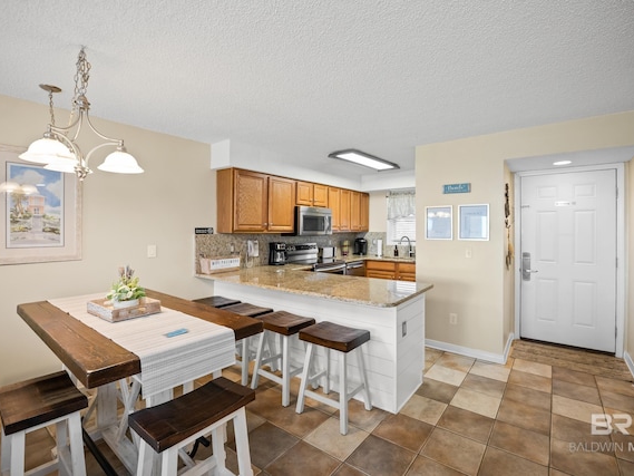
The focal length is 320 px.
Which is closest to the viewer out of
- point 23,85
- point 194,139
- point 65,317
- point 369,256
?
point 65,317

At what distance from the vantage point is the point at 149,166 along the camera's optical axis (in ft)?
10.9

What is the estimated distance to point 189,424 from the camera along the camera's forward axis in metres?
1.35

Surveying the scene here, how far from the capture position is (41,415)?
1459mm

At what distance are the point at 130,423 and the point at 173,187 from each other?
262 cm

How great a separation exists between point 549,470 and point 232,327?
2009 millimetres

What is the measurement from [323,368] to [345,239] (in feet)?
12.2

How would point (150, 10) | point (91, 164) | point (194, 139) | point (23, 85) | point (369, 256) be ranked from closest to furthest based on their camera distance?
point (150, 10)
point (23, 85)
point (91, 164)
point (194, 139)
point (369, 256)

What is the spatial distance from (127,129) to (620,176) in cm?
509

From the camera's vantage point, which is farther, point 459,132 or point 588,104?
point 459,132

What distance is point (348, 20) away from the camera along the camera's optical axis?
154 cm

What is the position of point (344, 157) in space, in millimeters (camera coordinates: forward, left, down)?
(4118, -372, -1049)

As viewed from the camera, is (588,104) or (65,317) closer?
(65,317)

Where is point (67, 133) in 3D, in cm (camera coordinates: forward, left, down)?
(278, 212, -89)

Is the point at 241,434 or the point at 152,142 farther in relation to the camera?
the point at 152,142

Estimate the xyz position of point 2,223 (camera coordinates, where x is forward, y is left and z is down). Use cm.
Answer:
(249, 237, -11)

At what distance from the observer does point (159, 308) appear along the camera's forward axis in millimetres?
2086

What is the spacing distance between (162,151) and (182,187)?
16.7 inches

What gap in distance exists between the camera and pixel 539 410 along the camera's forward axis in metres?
2.36

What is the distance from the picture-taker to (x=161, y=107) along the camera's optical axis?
270 cm

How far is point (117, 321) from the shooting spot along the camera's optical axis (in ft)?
6.16

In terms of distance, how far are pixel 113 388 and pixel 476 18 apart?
300 cm

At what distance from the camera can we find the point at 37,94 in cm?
247
